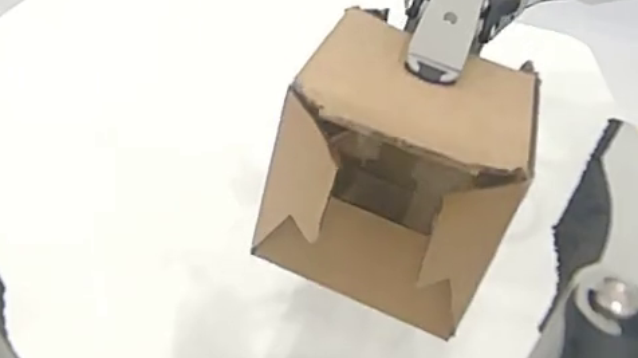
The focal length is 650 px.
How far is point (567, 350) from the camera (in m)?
0.077
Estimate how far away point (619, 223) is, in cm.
9.5
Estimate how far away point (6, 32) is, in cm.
58.2
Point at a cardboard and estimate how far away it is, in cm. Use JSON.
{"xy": [394, 193], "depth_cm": 23.7}
